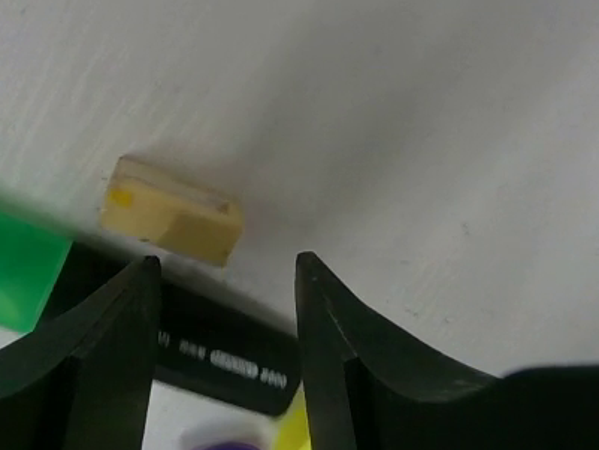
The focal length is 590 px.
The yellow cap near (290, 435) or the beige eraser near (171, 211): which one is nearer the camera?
The beige eraser
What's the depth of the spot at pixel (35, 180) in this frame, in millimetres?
144 mm
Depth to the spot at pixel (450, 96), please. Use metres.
0.155 m
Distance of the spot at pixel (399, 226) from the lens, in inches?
6.6 in
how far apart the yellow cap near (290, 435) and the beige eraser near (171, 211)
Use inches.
3.2 in
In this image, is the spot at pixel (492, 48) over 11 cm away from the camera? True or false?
True
